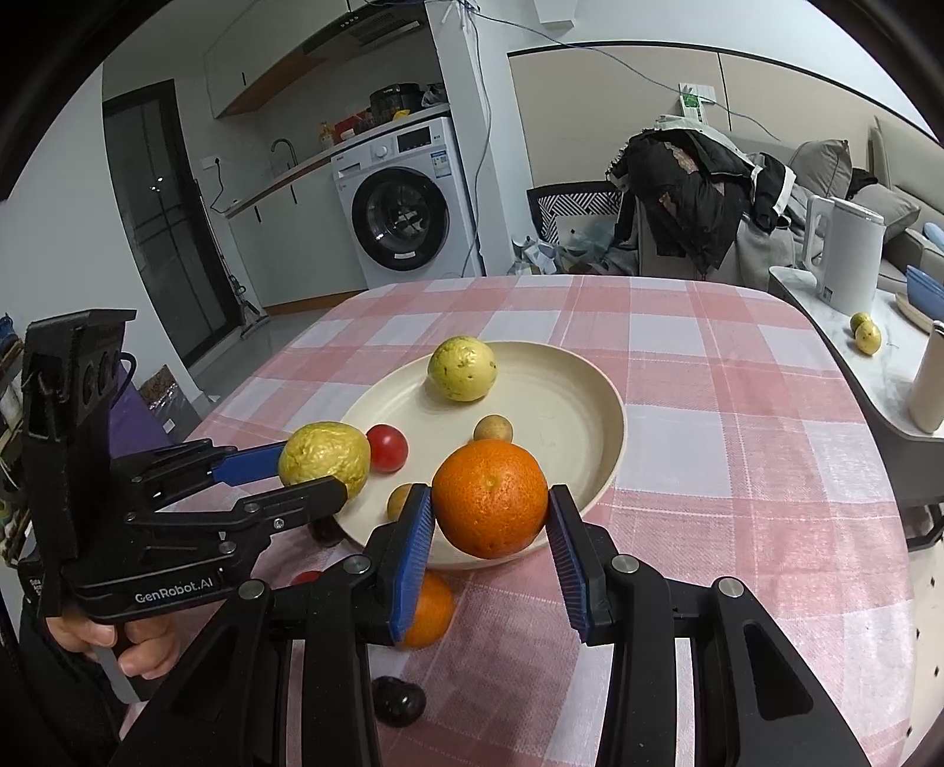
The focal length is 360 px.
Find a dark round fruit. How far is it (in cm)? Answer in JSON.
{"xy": [398, 701], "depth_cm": 10.4}
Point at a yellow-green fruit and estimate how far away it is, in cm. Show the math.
Position in the image: (464, 369)
Edge pixels: (440, 345), (487, 392)
Size in pixels = sqrt((487 - 440)**2 + (392 - 345)**2) = 66 px
Actual size ~ 4.9 cm
Distance = focal length * actual size / size in pixels = 360 * 4.9 / 66 = 26.7 cm
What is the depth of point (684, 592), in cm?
6.3
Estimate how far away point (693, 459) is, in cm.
19.2
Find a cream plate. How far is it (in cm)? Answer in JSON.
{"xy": [565, 411], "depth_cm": 24.0}
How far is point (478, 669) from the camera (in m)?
0.128
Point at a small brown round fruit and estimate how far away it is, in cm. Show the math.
Position in the image: (493, 427)
Edge pixels: (476, 427), (512, 428)
Size in pixels = sqrt((512 - 476)**2 + (428 - 427)**2) = 36 px
Actual size ~ 2.2 cm
Distance = focal length * actual size / size in pixels = 360 * 2.2 / 36 = 22.0 cm
